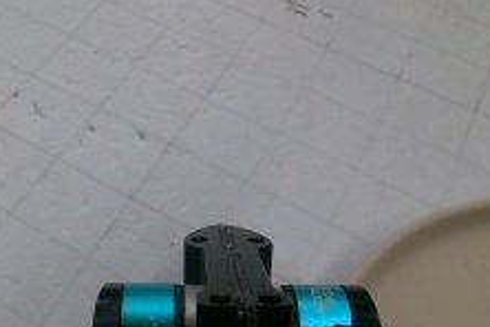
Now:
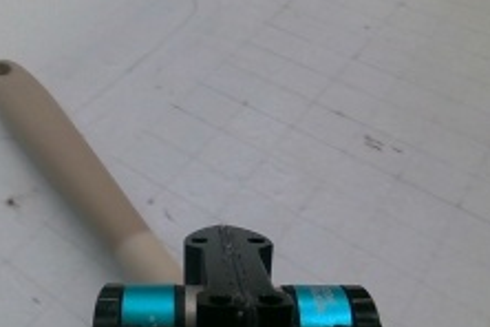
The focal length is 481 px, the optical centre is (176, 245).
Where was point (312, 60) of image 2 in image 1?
out of view
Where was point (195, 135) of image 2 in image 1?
[73, 8]
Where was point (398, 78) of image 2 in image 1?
out of view
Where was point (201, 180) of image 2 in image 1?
[82, 63]
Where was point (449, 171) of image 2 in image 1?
[387, 36]
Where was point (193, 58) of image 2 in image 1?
out of view
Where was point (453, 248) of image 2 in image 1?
[393, 127]
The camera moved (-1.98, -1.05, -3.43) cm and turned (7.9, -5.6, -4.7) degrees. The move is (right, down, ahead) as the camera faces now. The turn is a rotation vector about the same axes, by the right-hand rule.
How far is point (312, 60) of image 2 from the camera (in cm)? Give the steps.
Match in image 1: out of view, so can't triangulate
Estimated depth ≈ 22.6 cm
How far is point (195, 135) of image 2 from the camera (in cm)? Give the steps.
Match in image 1: (73, 8)
Lens distortion: small
Corrected for the turn = (73, 8) rotated by (-7.9, 5.6, 4.7) degrees = (141, 83)
Parallax in x = 141 − 195 = -54 px
Pixels from centre = 141 − 176 = -35 px
Depth = (focal length × move right − pixels from centre × move ahead) ÷ parallax = (481 × (-1.98) − (-35) × (-3.43)) ÷ (-54) = (-952.38 − 120.05) ÷ (-54) = -1072.43 ÷ (-54) = 19.9 cm
